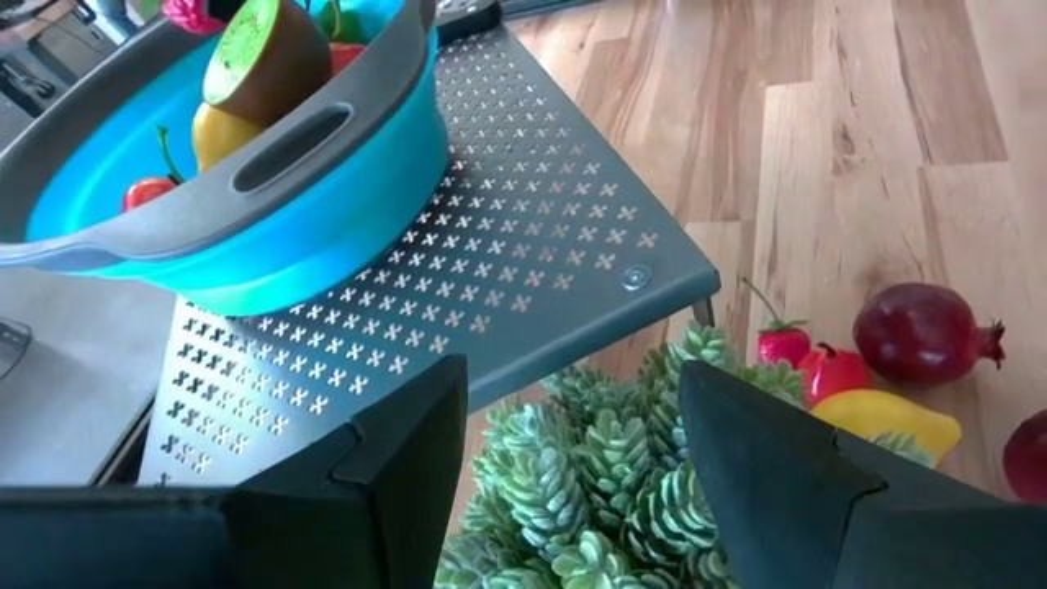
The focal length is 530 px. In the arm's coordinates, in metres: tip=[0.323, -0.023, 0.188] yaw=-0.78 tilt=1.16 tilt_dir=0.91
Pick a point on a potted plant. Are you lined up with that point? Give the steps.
Potted plant: pixel (622, 490)
Where the gripper would land if lowered straight down: (613, 491)
Gap right in the image ~ 0.002 m
Gap up in the image ~ 0.001 m
Image right, in the arm's axes = (cos(yaw), sin(yaw)) = (cos(-0.78), sin(-0.78)) = (0.711, -0.703)
Image up, in the arm's axes = (-sin(yaw), cos(yaw)) = (0.703, 0.711)
Move = gap right * image right + gap up * image up = 0.002 * (0.711, -0.703) + 0.001 * (0.703, 0.711) = (0.002, -0.001) m
Target = tip + move = (0.323, -0.023) + (0.002, -0.001) = (0.325, -0.024) m
Distance to move = sqrt(0.002**2 + (-0.001)**2) = 0.002 m
Lined up (within 0.02 m)? 0.002 < 0.02, so yes
